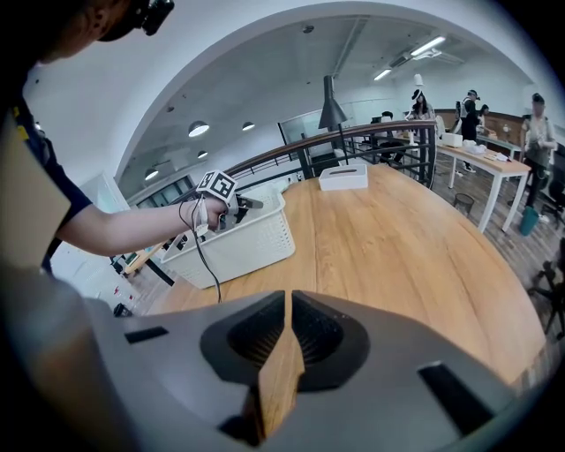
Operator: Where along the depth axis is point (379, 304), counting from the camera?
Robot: approx. 187 mm
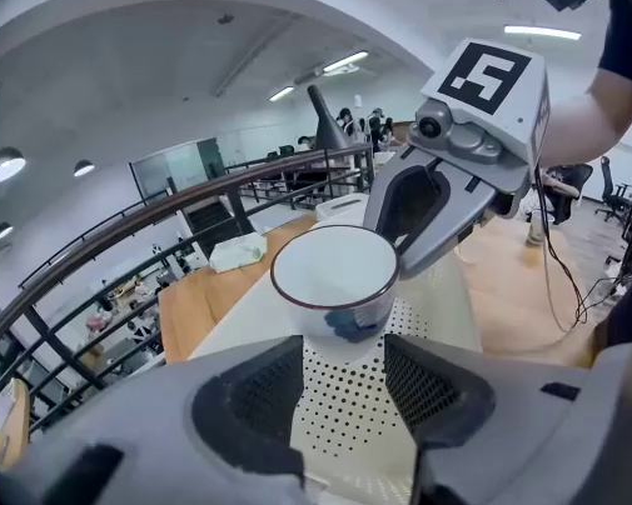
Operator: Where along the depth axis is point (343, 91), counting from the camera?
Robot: approx. 4221 mm
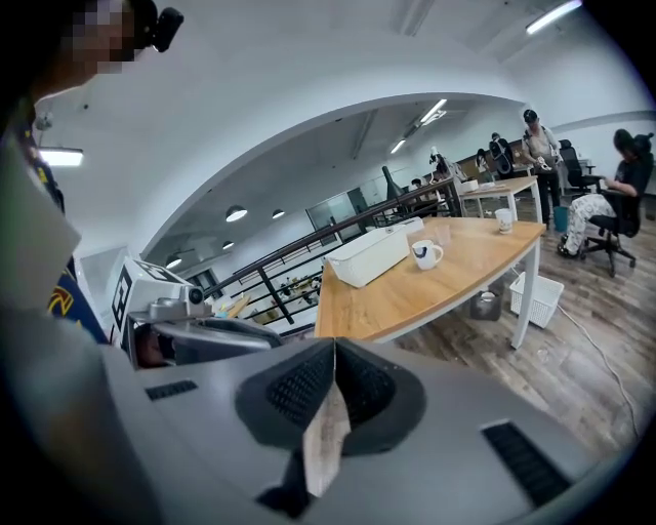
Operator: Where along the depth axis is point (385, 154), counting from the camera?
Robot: approx. 5499 mm
